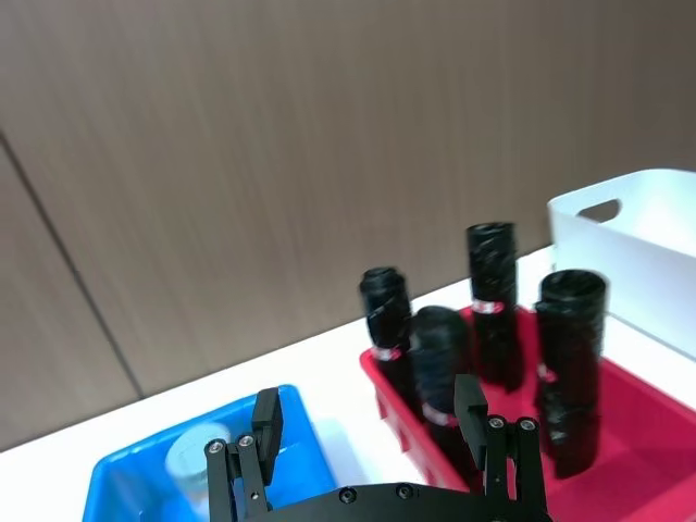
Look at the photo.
what is distance of the surface at (363,482) to the camera
A rough figure will do.

15 inches, roughly.

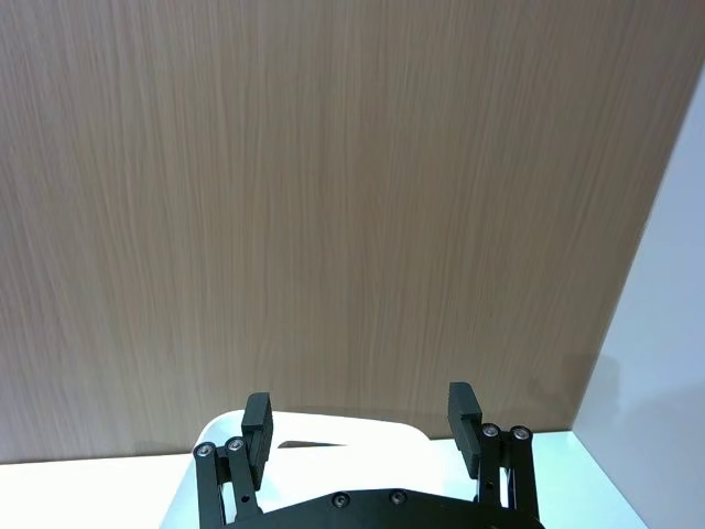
what is distance of the surface at (582,470) to the camera
A rough figure will do.

19 inches, roughly.

